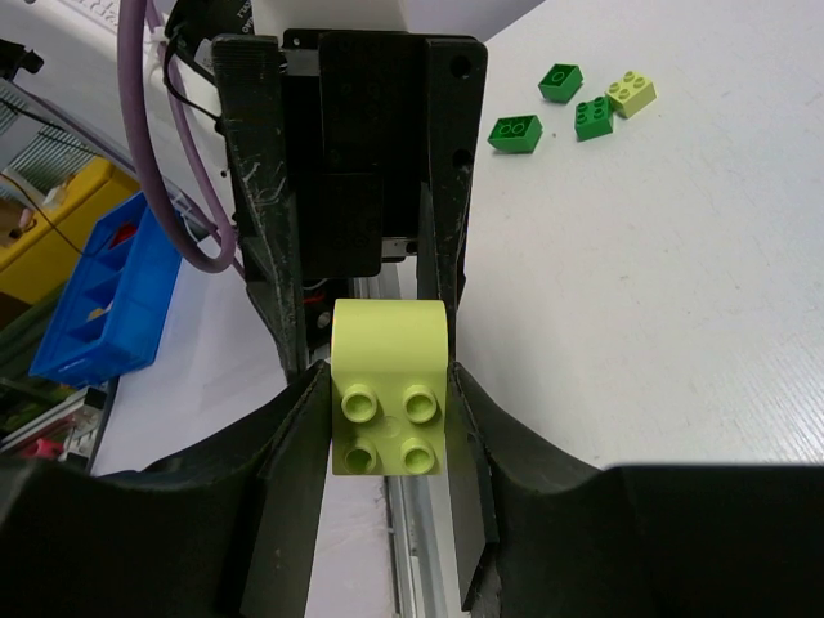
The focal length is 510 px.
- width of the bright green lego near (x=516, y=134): 2.1in
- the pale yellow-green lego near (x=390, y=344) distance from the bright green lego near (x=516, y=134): 17.6in
